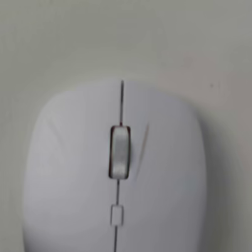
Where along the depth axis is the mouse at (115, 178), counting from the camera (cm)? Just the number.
11.5
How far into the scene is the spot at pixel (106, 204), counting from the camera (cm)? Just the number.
11.5
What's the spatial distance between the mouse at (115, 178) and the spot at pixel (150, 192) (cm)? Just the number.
1.1
